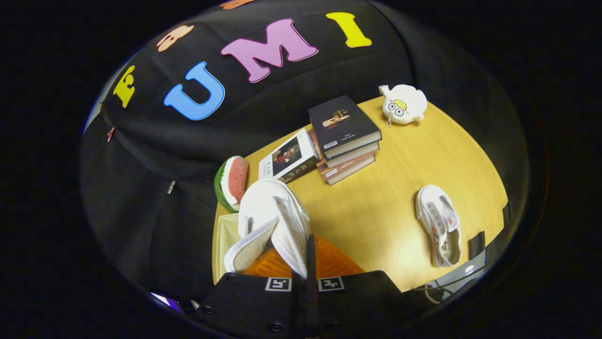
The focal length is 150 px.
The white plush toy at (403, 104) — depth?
~38.6 cm

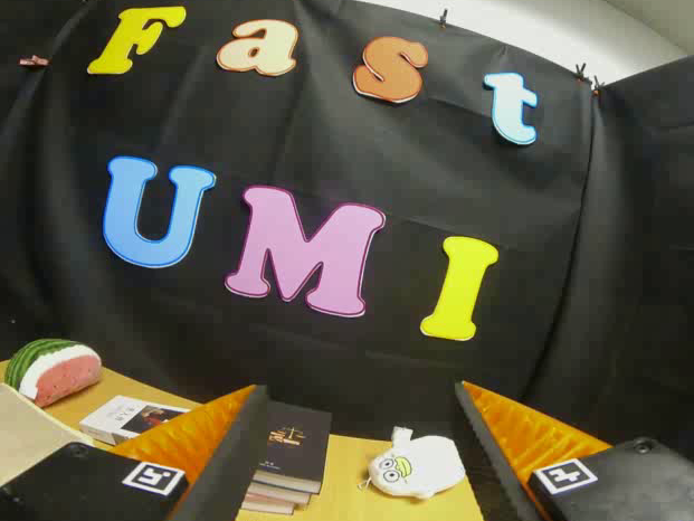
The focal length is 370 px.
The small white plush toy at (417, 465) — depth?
~54.6 cm

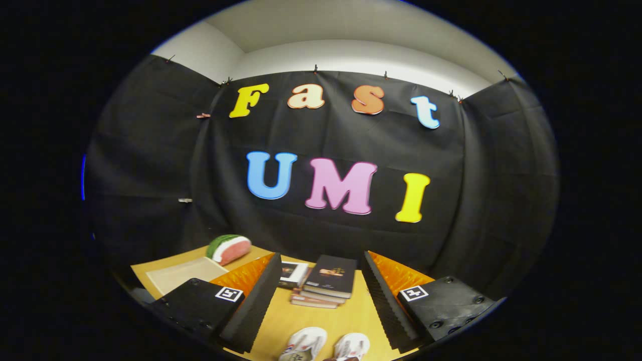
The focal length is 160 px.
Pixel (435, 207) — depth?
~82.3 cm

